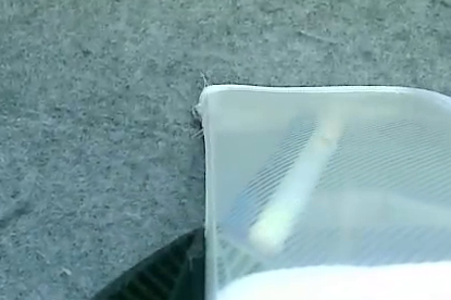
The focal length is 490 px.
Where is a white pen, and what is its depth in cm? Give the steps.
Location: (297, 188)
Endpoints: (286, 172), (313, 189)
Size in pixels = √((313 − 286)² + (189 − 172)²) = 32 px
Actual size ≈ 1.7 cm
Distance = focal length × actual size ÷ size in pixels = 490 × 1.7 ÷ 32 = 26.0 cm
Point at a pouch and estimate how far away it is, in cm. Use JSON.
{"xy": [395, 194], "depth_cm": 25.5}
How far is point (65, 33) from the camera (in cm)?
28.2
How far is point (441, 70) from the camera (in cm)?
28.2
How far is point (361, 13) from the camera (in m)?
0.284
